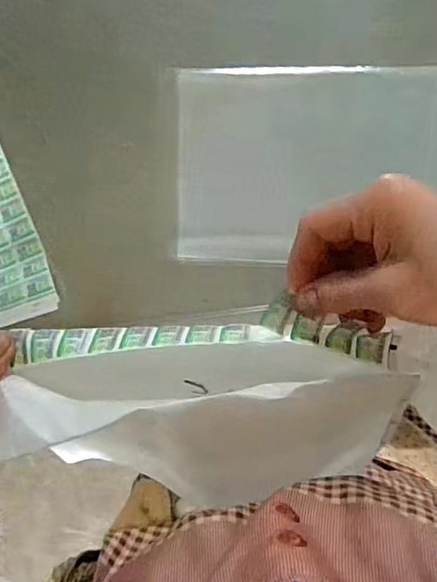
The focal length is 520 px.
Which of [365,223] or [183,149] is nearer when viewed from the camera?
[365,223]

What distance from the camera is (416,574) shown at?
9.10 inches

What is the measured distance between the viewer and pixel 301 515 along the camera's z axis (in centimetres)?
26.6

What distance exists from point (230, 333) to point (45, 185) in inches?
13.66

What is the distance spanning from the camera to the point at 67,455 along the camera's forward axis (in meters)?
0.43

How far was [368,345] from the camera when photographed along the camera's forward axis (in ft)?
1.01

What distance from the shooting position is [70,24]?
0.55 meters

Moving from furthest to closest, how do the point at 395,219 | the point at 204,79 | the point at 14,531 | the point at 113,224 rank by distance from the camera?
the point at 14,531
the point at 113,224
the point at 204,79
the point at 395,219

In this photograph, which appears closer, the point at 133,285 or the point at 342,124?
the point at 342,124

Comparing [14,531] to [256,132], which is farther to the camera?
[14,531]

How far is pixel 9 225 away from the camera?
51.9 centimetres

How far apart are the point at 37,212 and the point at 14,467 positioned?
93.6cm

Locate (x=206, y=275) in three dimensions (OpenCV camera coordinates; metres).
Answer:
(-0.015, -0.017, 0.663)

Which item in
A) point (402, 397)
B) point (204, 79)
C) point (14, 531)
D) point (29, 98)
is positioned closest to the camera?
point (402, 397)

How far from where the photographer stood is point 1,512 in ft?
4.10

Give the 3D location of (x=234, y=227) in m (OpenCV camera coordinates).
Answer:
(0.016, -0.061, 0.524)

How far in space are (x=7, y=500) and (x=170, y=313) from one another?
3.004ft

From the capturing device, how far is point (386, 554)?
0.791 feet

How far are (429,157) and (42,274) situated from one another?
37.5cm

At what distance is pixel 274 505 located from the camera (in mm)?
267

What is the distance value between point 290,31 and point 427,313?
0.45 metres

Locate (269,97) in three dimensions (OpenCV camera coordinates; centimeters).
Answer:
(4.6, -17.4, 49.7)

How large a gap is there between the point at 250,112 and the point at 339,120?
0.272 feet
